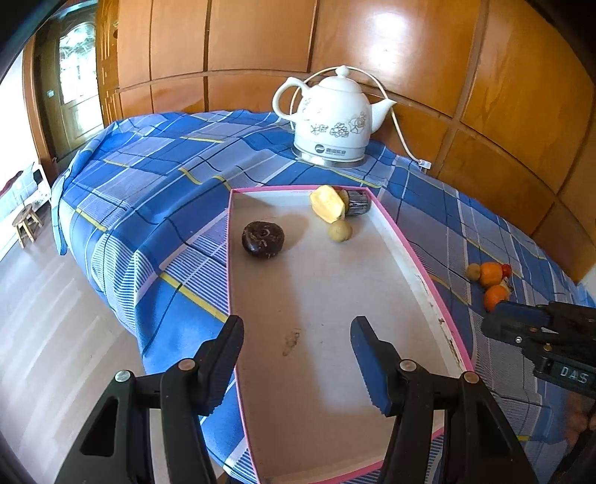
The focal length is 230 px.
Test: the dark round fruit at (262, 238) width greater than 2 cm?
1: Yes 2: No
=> 1
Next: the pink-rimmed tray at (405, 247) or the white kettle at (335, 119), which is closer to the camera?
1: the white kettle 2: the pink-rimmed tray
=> 2
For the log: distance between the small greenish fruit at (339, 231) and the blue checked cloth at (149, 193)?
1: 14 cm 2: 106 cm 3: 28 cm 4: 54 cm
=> 3
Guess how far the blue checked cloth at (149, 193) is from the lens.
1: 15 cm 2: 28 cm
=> 2
